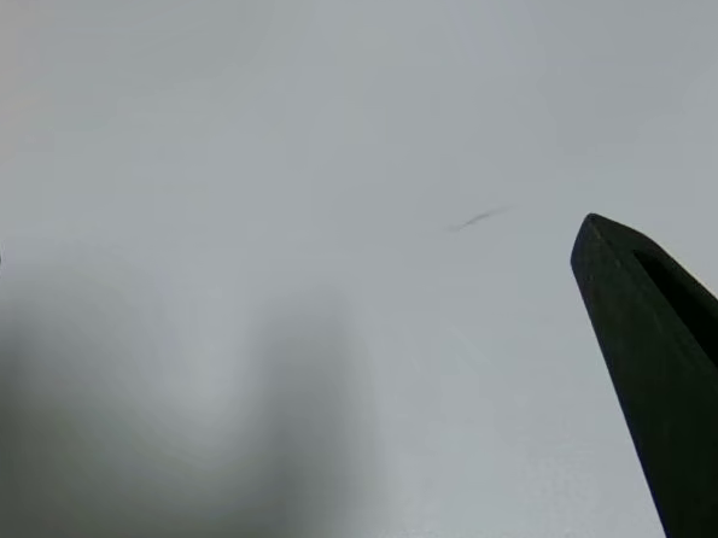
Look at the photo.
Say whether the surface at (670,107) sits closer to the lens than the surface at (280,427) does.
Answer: No
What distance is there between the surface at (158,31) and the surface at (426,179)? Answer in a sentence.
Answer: The 3D distance between the surface at (158,31) and the surface at (426,179) comes to 0.118 meters.
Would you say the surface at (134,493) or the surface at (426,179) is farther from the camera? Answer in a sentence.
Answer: Between the surface at (134,493) and the surface at (426,179), the one lying at greater depth is the surface at (426,179).
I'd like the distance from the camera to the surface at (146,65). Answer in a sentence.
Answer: Relative to the camera, the surface at (146,65) sits at a depth of 0.289 meters.
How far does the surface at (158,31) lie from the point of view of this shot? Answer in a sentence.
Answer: The estimated depth of the surface at (158,31) from the camera is 0.297 meters.
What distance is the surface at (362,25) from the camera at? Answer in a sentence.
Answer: The range from the camera to the surface at (362,25) is 0.318 meters.
